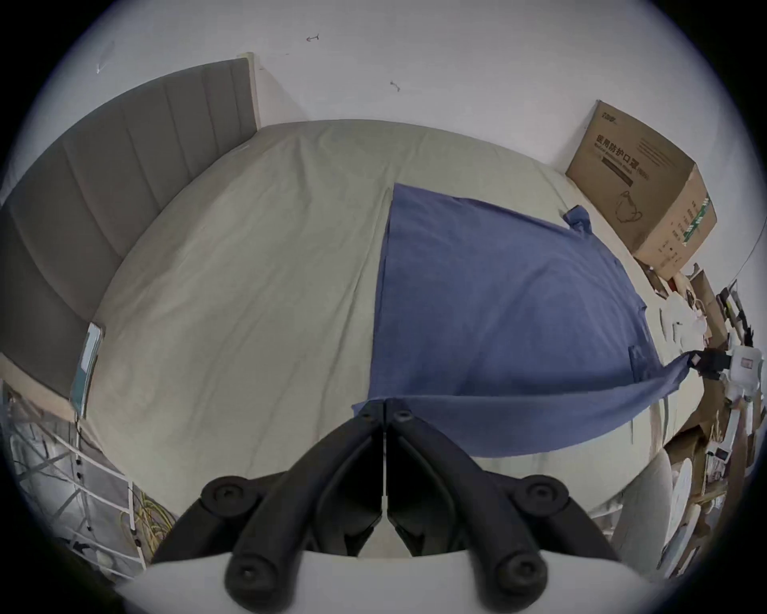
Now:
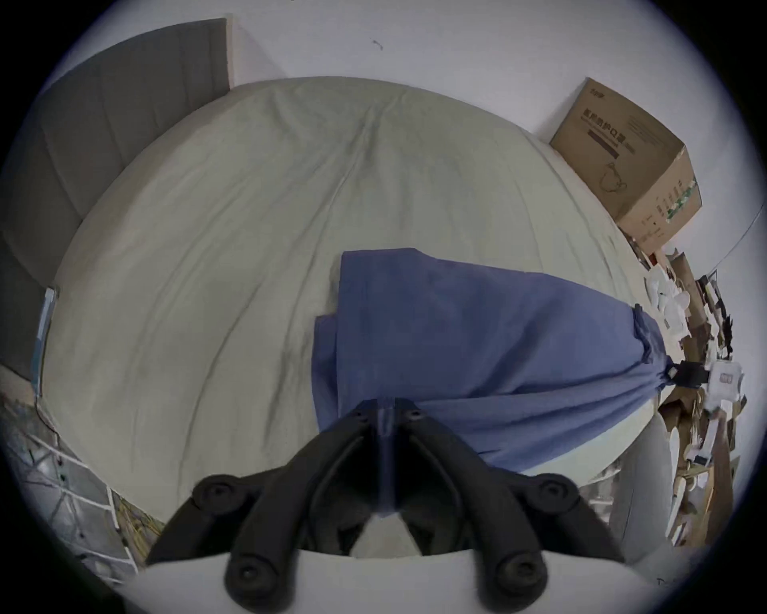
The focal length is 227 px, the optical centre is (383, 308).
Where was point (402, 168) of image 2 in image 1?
[416, 244]
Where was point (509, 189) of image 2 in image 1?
[518, 250]
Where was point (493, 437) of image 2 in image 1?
hidden
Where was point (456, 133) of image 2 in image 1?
[470, 187]
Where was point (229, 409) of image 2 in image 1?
[276, 456]
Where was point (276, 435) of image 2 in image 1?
hidden
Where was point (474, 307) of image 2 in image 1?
[467, 385]
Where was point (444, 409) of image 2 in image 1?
hidden
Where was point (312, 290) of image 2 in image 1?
[338, 371]
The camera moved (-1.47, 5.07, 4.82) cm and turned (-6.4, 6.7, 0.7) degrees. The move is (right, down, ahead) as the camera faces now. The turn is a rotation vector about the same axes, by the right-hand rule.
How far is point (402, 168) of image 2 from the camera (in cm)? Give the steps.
In image 1: (416, 244)
Lens distortion: too large to triangulate
Estimated depth ≈ 24.8 cm
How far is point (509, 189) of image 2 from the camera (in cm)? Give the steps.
In image 1: (518, 250)
Lens distortion: too large to triangulate
Estimated depth ≈ 29.0 cm
